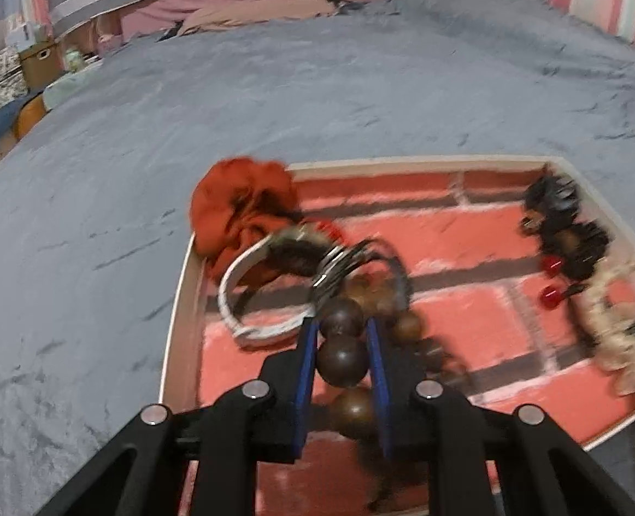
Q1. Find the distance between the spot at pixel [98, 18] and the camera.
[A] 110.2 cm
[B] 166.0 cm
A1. A

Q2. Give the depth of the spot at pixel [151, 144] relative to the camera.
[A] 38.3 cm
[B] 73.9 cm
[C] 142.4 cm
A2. A

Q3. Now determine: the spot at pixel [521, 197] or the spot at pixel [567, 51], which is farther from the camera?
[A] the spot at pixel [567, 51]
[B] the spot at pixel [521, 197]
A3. A

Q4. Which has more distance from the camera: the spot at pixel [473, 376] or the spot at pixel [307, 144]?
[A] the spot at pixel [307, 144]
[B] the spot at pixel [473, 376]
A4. A

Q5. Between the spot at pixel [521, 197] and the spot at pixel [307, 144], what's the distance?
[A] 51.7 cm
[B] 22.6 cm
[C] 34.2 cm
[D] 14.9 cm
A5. B

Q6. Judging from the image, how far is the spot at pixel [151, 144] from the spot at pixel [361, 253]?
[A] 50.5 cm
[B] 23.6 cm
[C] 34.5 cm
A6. C

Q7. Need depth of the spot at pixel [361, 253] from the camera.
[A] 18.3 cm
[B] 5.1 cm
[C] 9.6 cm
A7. A

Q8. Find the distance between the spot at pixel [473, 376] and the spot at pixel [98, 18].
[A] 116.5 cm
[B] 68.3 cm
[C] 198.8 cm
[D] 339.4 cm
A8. C

